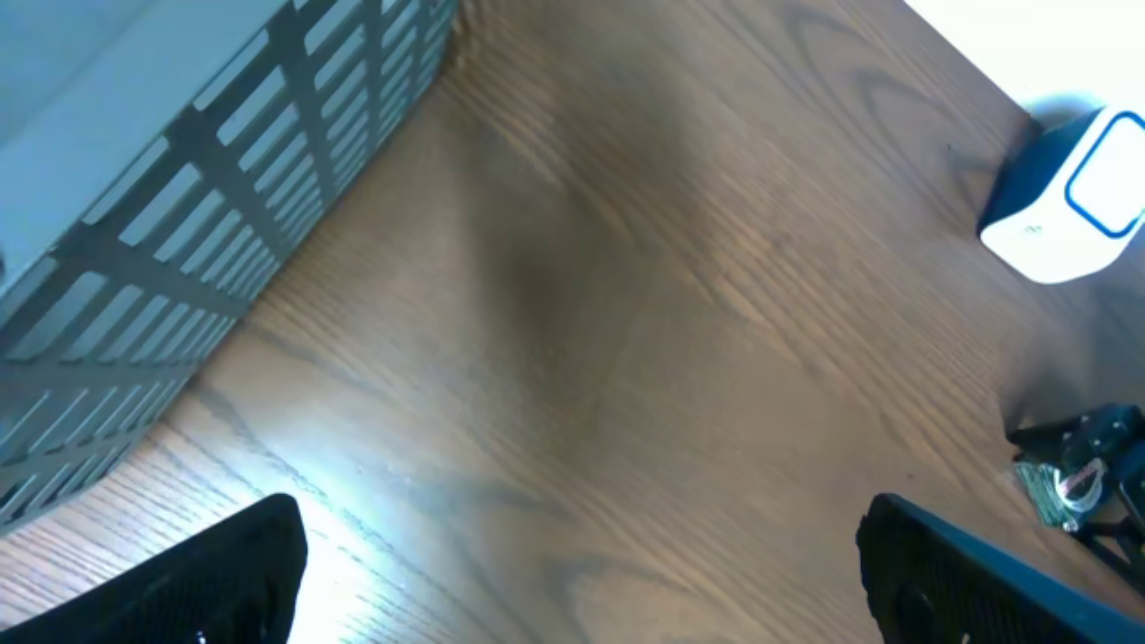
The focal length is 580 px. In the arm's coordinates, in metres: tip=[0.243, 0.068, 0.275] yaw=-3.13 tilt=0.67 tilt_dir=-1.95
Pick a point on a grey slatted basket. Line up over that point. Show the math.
Grey slatted basket: at (133, 294)
Going straight down, the gripper lands at: (443, 442)
Error right in the image ≈ -0.112 m
Error up in the image ≈ 0.055 m
Image right, in the arm's axes = (cos(yaw), sin(yaw)) = (cos(-3.13), sin(-3.13)) = (-1.000, -0.012)
Image up, in the arm's axes = (-sin(yaw), cos(yaw)) = (0.012, -1.000)
Move = error right · image right + error up · image up = -0.112 · (-1.000, -0.012) + 0.055 · (0.012, -1.000) = (0.113, -0.054) m
New position = tip + move = (0.243, 0.068) + (0.113, -0.054) = (0.356, 0.014) m
Length of the move = √(0.113² + (-0.054)²) = 0.125 m
Lined up before moving (within 0.02 m)? 0.125 ≥ 0.02, so no
